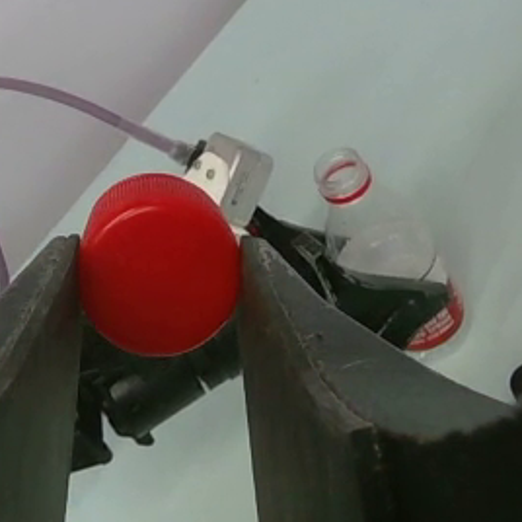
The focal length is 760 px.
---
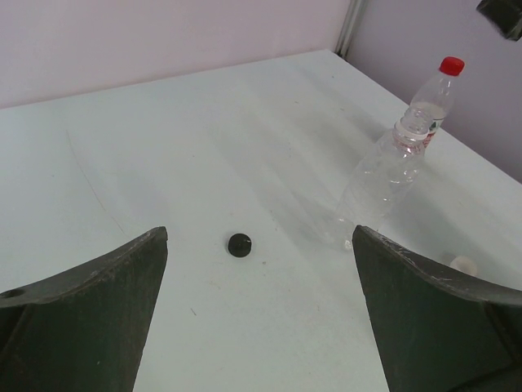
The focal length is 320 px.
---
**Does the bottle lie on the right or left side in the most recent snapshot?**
right

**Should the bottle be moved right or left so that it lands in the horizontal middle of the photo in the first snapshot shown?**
left

